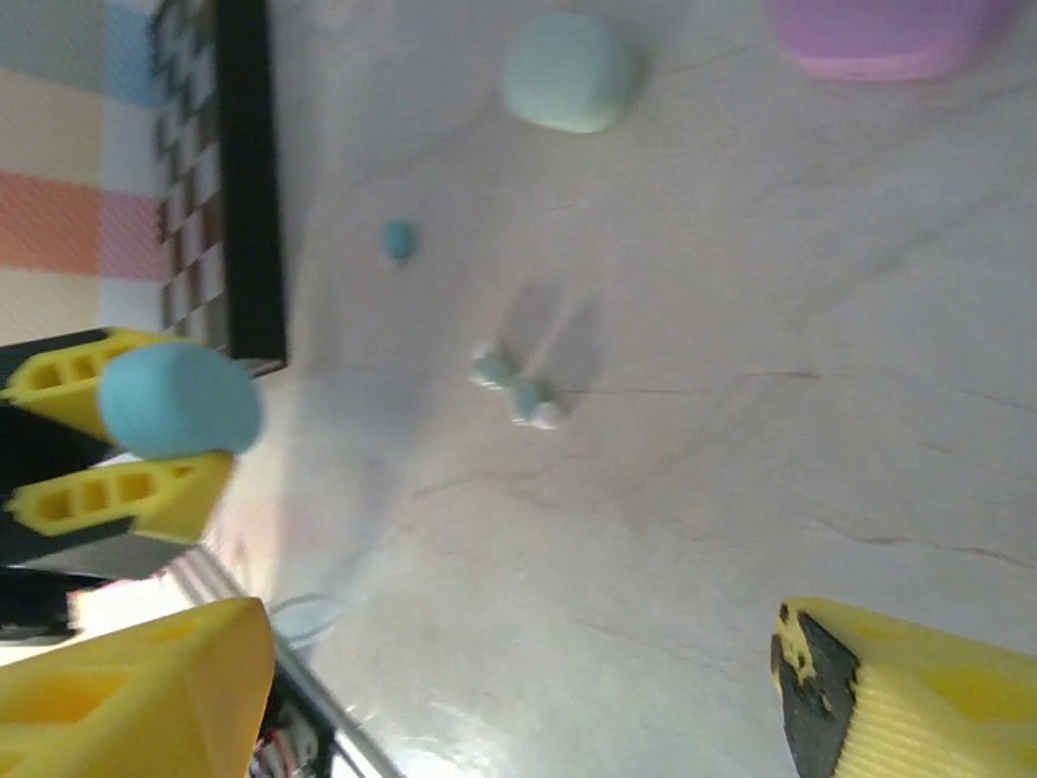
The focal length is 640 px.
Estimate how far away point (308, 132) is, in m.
0.457
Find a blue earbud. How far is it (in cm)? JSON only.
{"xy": [397, 240], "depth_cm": 35.8}
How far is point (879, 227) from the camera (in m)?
0.187
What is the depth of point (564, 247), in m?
0.278
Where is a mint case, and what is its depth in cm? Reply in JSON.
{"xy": [564, 73], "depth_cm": 24.4}
